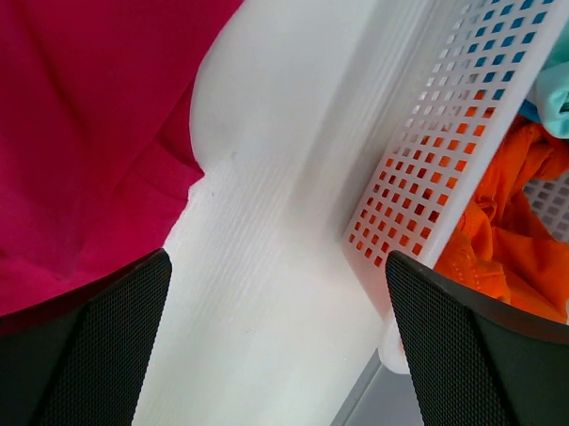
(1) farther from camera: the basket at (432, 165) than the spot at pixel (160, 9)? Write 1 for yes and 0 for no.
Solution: 1
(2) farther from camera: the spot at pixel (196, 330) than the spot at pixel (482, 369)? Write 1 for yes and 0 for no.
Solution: 1
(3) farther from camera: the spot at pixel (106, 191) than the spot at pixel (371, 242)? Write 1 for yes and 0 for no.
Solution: 0
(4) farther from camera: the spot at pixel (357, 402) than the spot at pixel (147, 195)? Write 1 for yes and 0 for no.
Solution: 1
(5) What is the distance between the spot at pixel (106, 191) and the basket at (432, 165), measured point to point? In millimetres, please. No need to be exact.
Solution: I get 191 millimeters.
